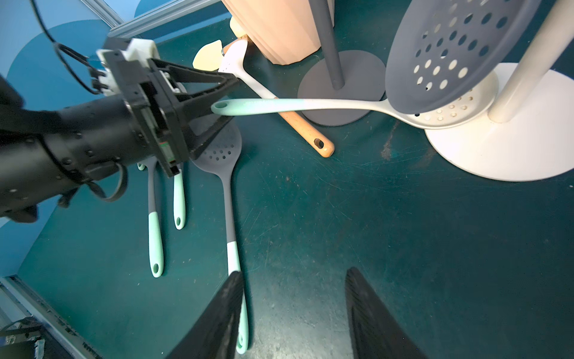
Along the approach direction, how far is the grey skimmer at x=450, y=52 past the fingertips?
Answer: The grey skimmer at x=450, y=52 is 9 centimeters ahead.
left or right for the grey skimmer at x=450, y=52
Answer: Confirmed: right.
